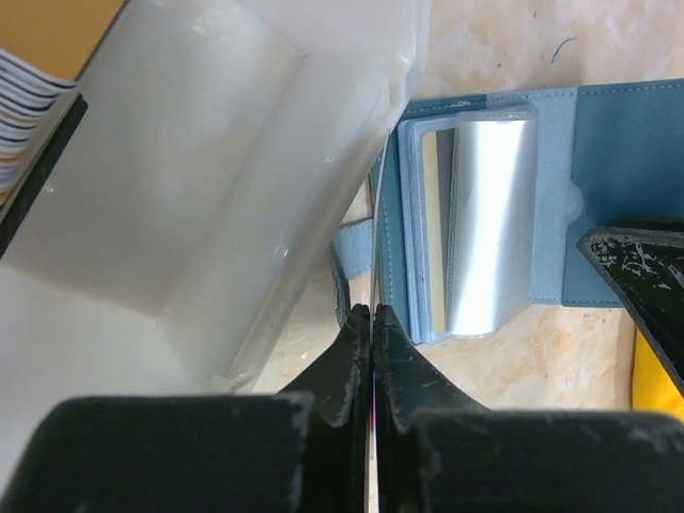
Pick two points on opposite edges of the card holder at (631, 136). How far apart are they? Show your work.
Physical size ~ 10.3 cm
Edges: (548, 90), (565, 305)
Size in the image = sqrt((565 - 548)**2 + (305 - 90)**2) = 216 px
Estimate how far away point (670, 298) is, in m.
0.17
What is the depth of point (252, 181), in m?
0.15
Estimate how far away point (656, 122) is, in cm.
18.9
